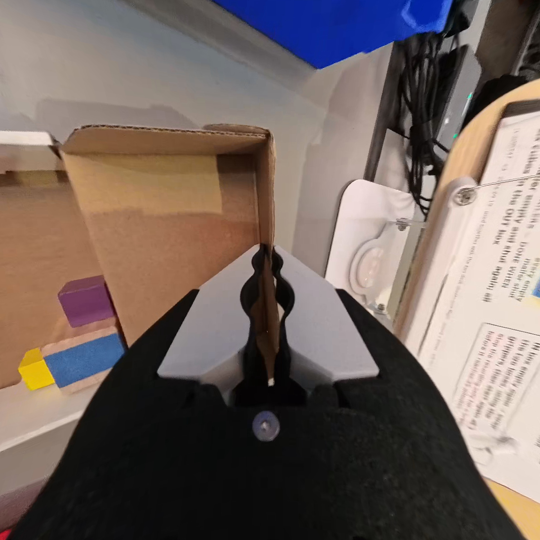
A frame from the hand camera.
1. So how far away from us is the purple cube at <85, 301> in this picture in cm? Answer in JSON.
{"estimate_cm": 14.7}
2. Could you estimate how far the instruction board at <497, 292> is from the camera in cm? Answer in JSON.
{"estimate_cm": 16.6}
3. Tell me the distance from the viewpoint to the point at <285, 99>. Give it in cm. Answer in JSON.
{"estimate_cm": 20.7}
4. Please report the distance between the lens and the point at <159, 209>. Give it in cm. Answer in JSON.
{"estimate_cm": 13.4}
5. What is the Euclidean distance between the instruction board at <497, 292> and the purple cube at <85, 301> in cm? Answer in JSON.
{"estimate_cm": 28.8}
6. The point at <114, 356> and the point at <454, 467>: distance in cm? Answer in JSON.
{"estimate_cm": 17.6}
